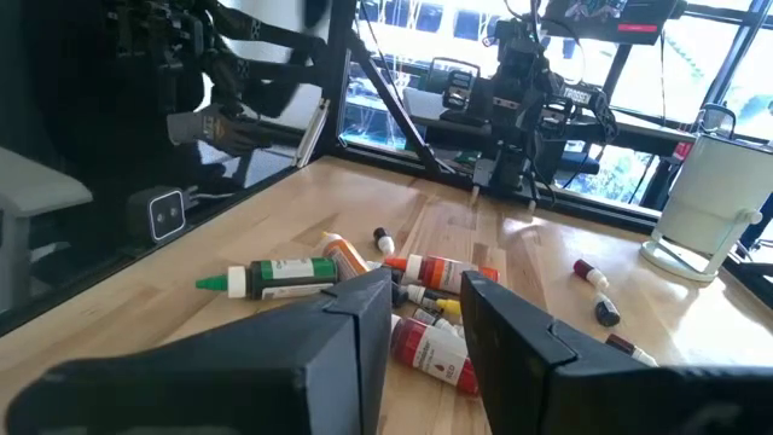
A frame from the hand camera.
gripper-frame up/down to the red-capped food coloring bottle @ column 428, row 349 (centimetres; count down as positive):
+14
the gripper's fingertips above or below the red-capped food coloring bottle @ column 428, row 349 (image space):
above
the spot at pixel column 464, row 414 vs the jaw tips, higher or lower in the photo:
lower
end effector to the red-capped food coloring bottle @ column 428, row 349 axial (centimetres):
15
